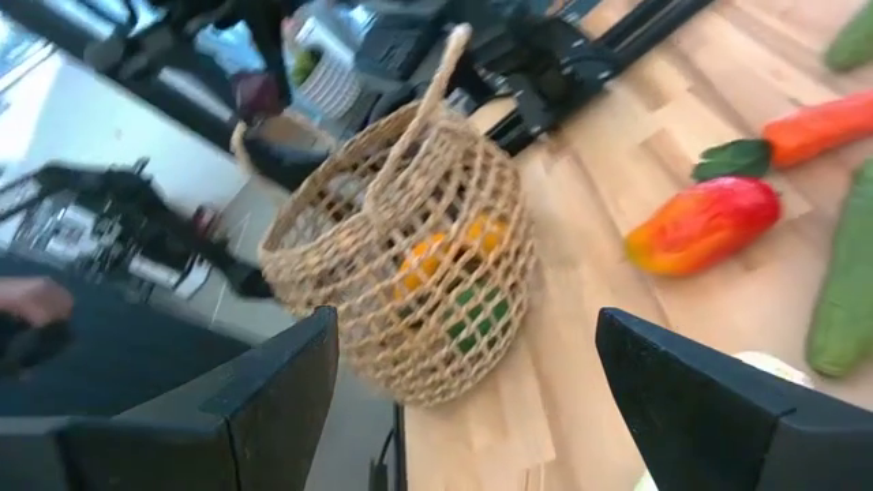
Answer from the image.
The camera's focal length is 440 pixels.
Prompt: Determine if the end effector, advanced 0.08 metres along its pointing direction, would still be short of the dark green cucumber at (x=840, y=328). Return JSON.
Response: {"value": true}

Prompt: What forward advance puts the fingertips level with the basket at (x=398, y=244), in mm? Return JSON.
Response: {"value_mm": 279}

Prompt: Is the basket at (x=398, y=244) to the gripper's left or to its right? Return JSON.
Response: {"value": "left"}

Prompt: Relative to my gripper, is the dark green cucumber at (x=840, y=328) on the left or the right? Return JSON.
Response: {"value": "right"}

